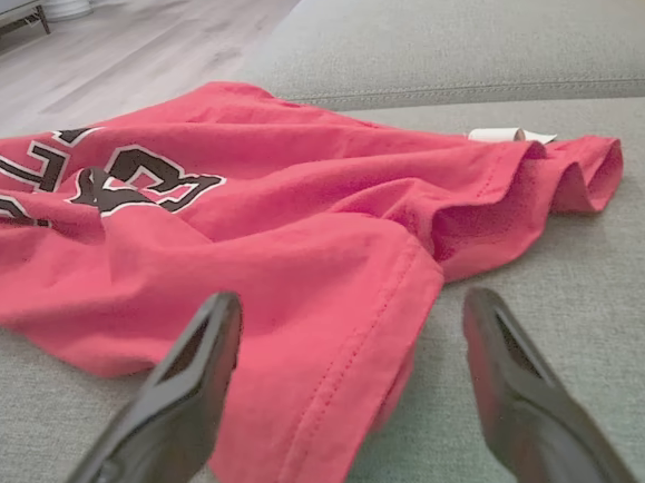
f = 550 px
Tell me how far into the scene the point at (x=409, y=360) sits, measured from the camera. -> 15.8 cm.
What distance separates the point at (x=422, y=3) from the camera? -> 70.4 cm.
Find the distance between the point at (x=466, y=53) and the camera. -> 57.4 cm.
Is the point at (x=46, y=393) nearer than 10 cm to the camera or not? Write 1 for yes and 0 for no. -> 0
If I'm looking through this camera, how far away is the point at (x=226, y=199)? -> 25.6 cm.
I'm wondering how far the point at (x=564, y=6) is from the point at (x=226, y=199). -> 58.2 cm.
